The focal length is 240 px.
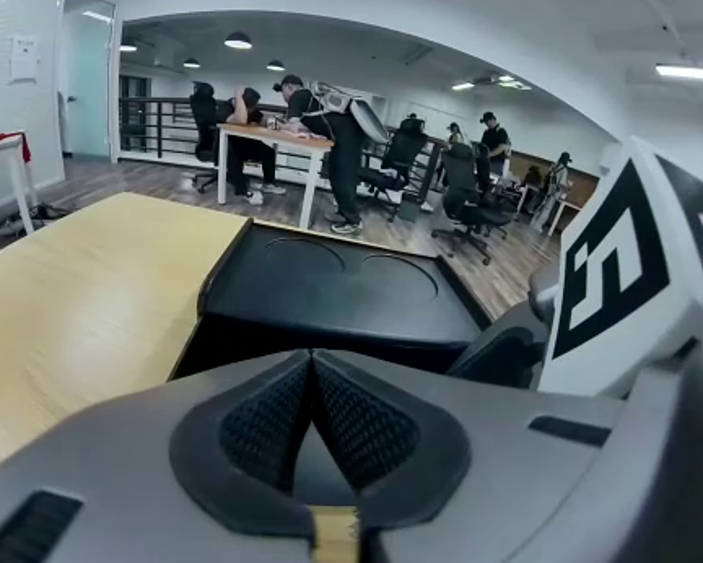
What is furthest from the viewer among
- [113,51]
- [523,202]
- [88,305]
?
[523,202]

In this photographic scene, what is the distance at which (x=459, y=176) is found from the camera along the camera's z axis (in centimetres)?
231.2

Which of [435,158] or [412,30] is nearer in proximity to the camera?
[412,30]

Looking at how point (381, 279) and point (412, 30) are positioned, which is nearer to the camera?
point (381, 279)

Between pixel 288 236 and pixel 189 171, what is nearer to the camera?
pixel 288 236

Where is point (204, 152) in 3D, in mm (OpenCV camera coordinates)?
(-1450, -1263, 1943)

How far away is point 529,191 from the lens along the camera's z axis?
483.4cm

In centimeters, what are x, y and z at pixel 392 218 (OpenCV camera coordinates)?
(48.2, -69.8, 274.8)

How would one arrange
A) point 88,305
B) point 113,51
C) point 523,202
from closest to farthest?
point 88,305 → point 113,51 → point 523,202

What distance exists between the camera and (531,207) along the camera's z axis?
478.8 cm

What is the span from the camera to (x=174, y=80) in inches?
120.26

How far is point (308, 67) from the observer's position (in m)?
3.36

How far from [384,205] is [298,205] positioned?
1.18 metres

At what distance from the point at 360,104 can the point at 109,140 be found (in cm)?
358.6

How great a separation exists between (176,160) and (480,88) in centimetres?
574.4

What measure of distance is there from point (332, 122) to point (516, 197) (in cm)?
519.2

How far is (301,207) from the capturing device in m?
2.41

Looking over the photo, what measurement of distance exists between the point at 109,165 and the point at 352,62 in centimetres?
442.0

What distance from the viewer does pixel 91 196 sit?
150.6 cm

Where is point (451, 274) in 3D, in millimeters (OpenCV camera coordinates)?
(108, -6, 265)

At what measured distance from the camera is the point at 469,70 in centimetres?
359.7

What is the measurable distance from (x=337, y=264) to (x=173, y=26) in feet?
19.96

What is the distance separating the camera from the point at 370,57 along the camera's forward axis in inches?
132.02
